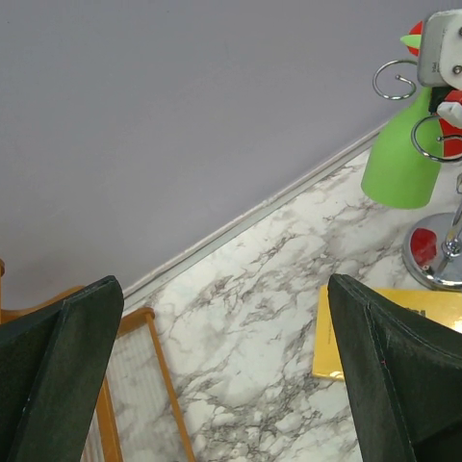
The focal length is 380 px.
Question: What forward distance along the gripper's pointing direction separates the fingertips from the curled hook @ 423,151? [cm] Just the number.
Answer: 18.6

Question: Compared with the jaws, is the curled hook @ 423,151 on the left or the right?
Answer: right

